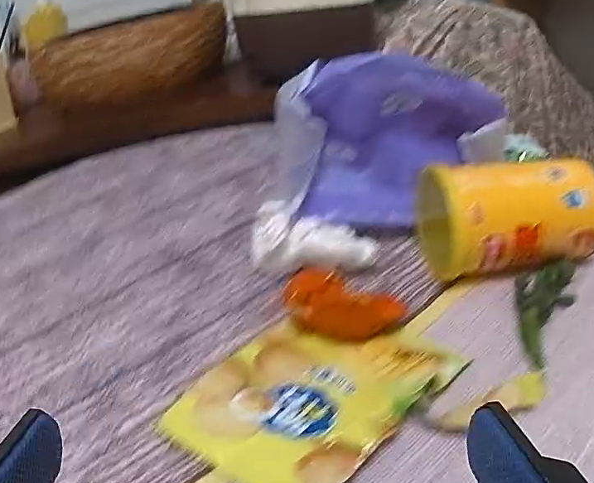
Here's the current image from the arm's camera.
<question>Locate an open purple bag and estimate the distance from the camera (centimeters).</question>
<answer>(379,132), 32.1 centimetres</answer>
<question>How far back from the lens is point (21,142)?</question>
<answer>about 76.1 centimetres</answer>
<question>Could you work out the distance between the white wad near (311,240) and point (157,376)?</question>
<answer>about 12.0 centimetres</answer>
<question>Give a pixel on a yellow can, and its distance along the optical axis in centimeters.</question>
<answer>(511,220), 27.1 centimetres</answer>
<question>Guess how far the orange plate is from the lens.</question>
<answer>not in frame</answer>
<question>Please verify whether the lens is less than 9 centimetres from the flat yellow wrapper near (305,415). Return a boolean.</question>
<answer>false</answer>
